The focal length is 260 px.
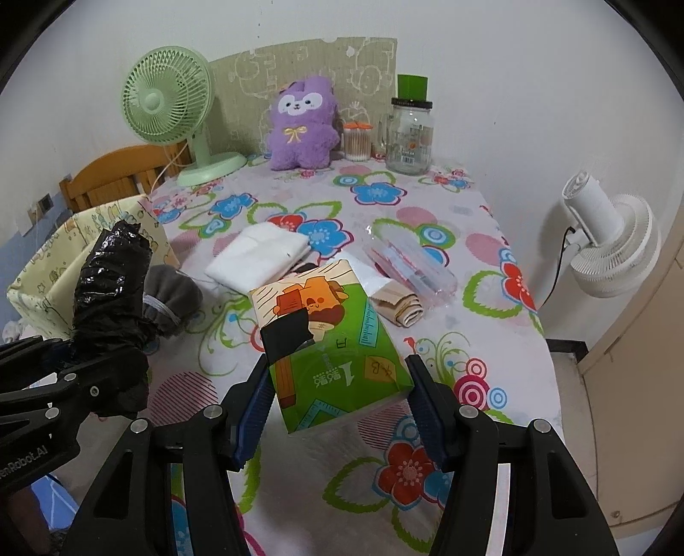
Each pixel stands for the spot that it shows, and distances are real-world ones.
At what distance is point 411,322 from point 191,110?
497 millimetres

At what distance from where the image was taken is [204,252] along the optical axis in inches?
11.04

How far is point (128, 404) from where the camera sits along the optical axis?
3.77 inches

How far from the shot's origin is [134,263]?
0.373ft

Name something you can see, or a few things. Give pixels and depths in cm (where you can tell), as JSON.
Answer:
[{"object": "white fan", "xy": [611, 248]}, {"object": "clear plastic packet", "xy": [411, 265]}, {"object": "flowered tablecloth", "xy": [428, 205], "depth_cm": 34.0}, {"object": "white folded cloth", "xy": [261, 257], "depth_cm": 22.8}, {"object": "green tissue pack", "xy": [329, 342], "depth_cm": 10.2}]

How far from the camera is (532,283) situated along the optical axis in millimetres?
685

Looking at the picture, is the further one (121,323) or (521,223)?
(521,223)

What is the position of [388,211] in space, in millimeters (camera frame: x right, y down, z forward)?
(63, -105, 326)

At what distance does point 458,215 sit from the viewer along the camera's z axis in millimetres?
323

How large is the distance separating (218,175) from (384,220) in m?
0.38

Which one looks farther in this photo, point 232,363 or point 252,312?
point 252,312

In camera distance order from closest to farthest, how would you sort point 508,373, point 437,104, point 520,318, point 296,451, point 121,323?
point 121,323 → point 296,451 → point 508,373 → point 520,318 → point 437,104

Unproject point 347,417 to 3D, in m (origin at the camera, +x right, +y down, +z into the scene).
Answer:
(0.003, 0.047, 0.093)

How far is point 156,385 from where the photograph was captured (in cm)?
16.1

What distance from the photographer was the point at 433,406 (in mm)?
79

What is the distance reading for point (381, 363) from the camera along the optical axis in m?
0.10

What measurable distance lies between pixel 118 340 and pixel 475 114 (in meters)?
0.66

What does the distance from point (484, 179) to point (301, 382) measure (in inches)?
24.95
